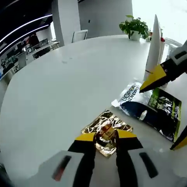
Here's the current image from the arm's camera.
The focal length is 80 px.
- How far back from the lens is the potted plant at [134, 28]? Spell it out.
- Five hundred ninety-two millimetres.
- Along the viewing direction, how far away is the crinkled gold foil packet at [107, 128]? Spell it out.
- One hundred twenty-eight millimetres.
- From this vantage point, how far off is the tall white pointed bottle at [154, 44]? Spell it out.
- One hundred nineteen millimetres.
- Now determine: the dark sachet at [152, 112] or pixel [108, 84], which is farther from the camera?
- Pixel [108, 84].
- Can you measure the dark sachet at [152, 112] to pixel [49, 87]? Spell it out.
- Two hundred eighty-two millimetres.
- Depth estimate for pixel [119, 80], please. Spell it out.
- Two hundred fourteen millimetres.
